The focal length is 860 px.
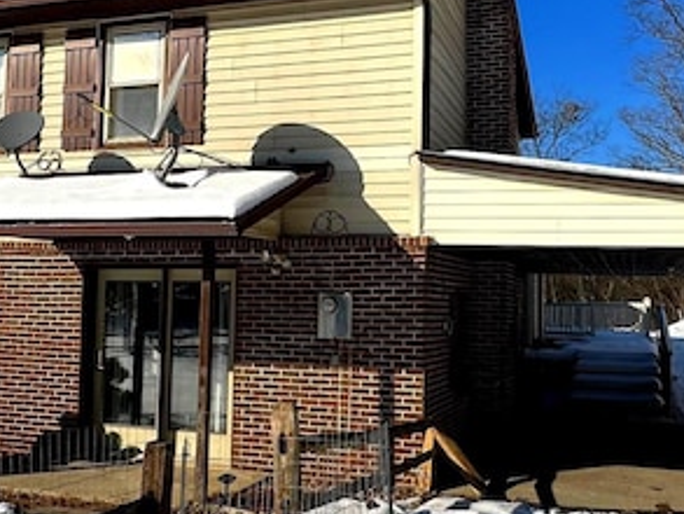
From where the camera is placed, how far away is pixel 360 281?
31.2 ft

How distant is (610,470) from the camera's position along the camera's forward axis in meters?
10.4

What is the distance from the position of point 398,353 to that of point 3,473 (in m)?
4.74

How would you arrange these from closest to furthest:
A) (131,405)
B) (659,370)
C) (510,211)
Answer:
(510,211) → (131,405) → (659,370)

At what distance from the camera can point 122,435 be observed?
1084cm

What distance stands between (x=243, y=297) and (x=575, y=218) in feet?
12.6

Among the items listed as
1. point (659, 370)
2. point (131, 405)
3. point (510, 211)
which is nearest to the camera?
point (510, 211)

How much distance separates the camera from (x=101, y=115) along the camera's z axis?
428 inches

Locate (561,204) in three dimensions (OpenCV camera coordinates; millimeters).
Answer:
(2270, -553, 8927)

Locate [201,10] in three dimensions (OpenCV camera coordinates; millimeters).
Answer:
(-1734, -3051, 10489)

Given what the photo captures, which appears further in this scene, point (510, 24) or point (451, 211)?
point (510, 24)

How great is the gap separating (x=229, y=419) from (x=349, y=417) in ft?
5.11

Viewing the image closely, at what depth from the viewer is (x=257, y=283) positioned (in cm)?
1002

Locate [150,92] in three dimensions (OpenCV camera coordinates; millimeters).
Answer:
(-2425, -2090, 10766)

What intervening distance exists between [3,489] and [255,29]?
5853 millimetres

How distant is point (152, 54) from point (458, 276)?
4.80 m

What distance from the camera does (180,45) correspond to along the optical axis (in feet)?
34.7

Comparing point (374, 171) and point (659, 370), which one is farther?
point (659, 370)

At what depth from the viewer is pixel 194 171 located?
10.00 meters

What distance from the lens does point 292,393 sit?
9.77 m

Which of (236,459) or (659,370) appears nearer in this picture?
(236,459)

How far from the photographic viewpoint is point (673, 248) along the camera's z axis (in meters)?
8.93

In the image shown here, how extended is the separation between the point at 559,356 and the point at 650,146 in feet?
78.3
